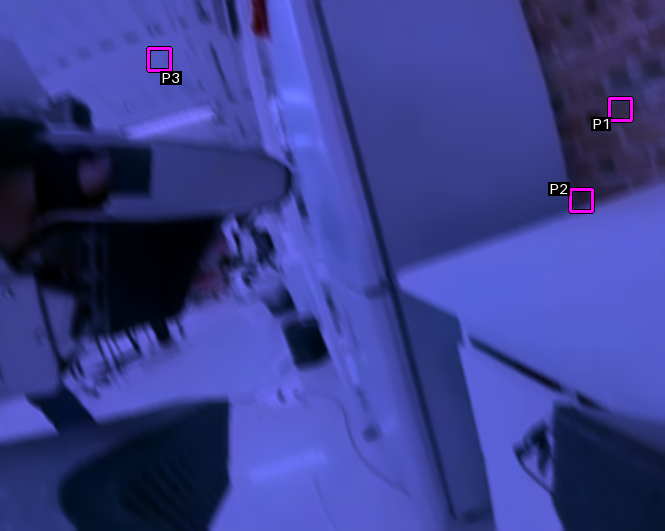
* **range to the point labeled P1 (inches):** 19.3
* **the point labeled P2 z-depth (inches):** 26.6
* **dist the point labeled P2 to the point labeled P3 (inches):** 150.7
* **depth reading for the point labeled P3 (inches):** 114.1
